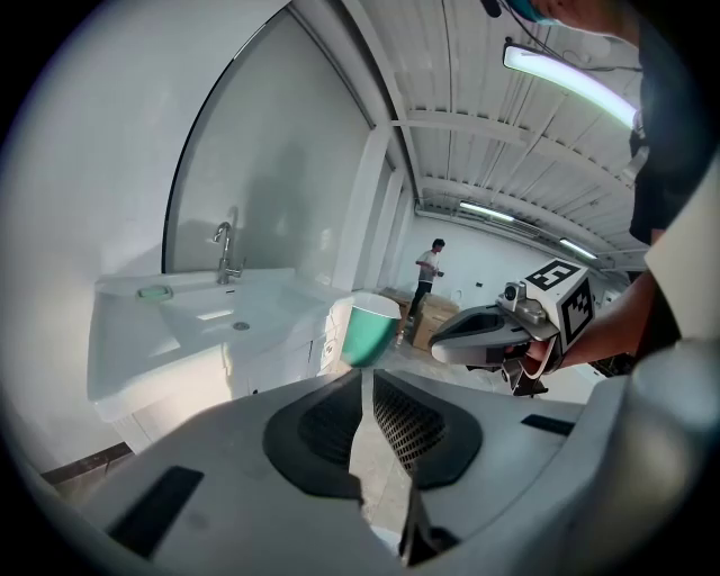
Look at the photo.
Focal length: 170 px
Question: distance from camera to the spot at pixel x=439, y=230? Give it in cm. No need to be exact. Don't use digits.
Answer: four hundred thirty-five centimetres

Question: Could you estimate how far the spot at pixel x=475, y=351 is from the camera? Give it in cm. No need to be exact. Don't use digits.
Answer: fourteen centimetres

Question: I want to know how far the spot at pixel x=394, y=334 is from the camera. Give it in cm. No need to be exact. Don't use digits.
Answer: one hundred thirty-one centimetres

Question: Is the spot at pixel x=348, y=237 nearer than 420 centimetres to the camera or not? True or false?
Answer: true

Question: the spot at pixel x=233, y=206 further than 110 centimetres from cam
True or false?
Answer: false

